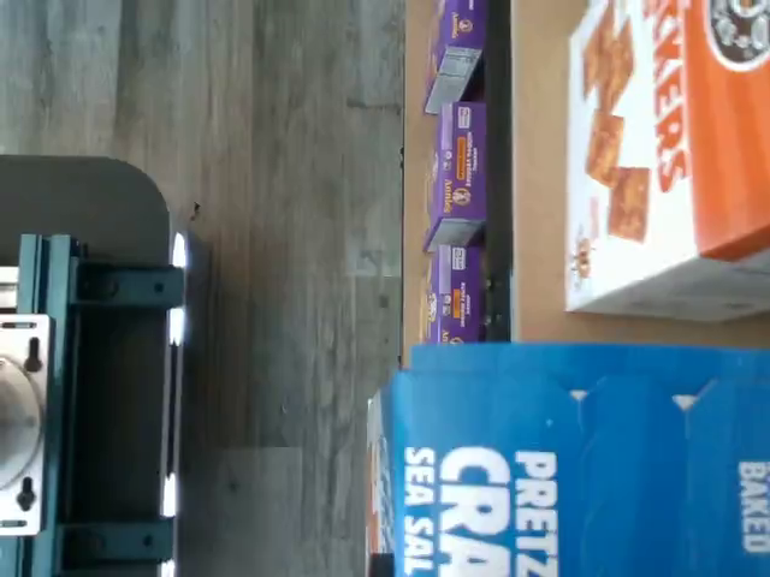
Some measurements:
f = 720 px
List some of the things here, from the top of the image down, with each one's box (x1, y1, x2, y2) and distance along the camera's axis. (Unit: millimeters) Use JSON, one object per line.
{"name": "orange and white cracker box", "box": [565, 0, 770, 321], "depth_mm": 237}
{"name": "purple snack box", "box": [425, 0, 487, 114], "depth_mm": 867}
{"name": "purple snack box", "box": [424, 102, 486, 252], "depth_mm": 828}
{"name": "purple snack box", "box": [426, 245, 482, 344], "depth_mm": 810}

